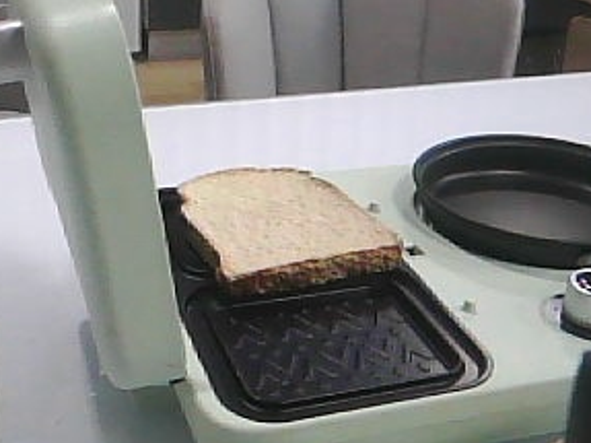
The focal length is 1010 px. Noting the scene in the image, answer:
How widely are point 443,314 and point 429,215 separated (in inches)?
3.91

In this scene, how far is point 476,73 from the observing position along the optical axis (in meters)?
1.467

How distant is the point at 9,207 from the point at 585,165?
1.367 feet

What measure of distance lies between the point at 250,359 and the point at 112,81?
0.205 m

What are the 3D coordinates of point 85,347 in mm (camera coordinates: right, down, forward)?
(-121, 72, 584)

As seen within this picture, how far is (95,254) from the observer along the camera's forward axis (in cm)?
36.3

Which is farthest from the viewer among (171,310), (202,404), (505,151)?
(505,151)

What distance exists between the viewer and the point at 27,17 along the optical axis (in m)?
0.344

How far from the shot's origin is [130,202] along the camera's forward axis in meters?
0.349

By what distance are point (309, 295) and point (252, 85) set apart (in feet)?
2.931

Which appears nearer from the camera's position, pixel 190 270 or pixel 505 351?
pixel 505 351

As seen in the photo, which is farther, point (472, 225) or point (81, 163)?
point (472, 225)

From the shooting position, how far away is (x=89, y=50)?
0.314 metres

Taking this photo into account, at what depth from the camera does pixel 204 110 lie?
952 millimetres

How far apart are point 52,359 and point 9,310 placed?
6.6 centimetres

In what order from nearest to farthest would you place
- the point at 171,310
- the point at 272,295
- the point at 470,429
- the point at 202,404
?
the point at 171,310
the point at 202,404
the point at 470,429
the point at 272,295

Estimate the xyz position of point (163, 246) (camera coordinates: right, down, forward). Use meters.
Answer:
(-0.048, 0.009, 0.369)

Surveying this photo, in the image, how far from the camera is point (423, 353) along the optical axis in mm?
499

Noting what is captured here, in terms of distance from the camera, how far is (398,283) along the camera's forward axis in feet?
1.797

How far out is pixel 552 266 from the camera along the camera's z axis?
1.880 ft

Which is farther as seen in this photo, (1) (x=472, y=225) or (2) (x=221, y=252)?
(1) (x=472, y=225)

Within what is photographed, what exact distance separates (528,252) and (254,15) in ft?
2.932

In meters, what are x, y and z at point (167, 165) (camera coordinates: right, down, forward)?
(-0.105, -0.046, 0.829)
